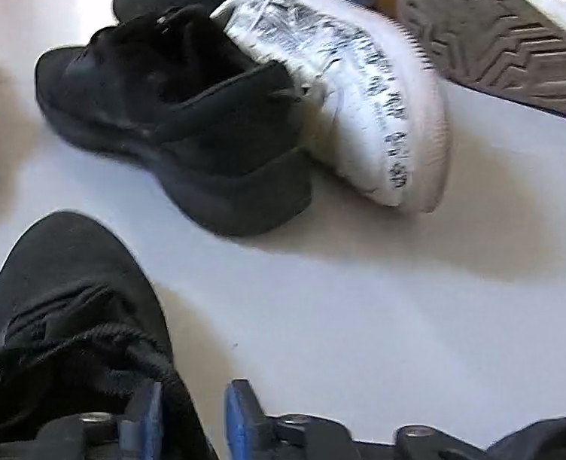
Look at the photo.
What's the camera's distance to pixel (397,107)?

approximately 31.7 cm

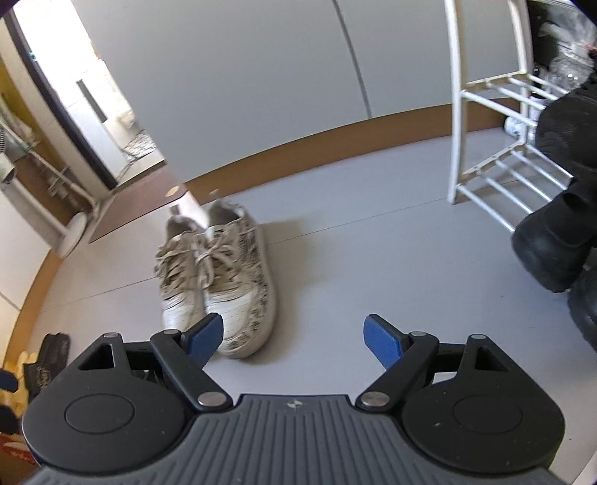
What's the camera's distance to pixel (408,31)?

approximately 38.4 cm

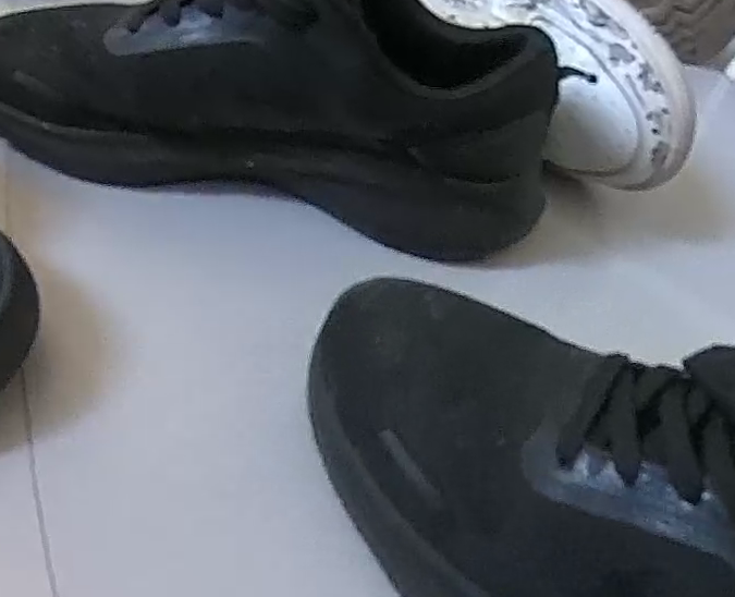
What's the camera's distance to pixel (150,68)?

approximately 34.0 cm

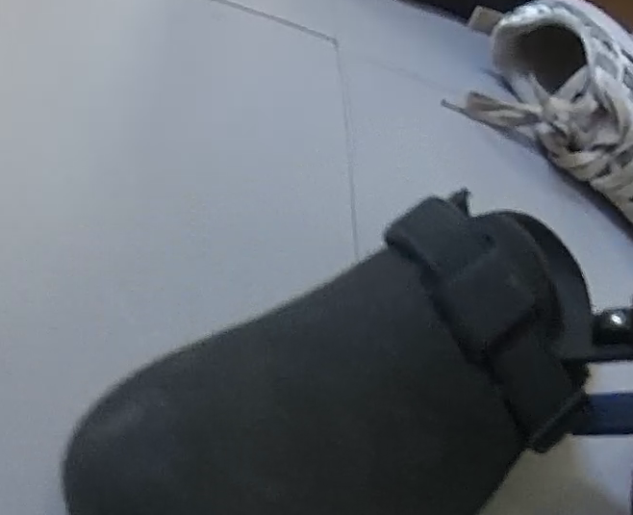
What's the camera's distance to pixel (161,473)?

approximately 20.5 cm

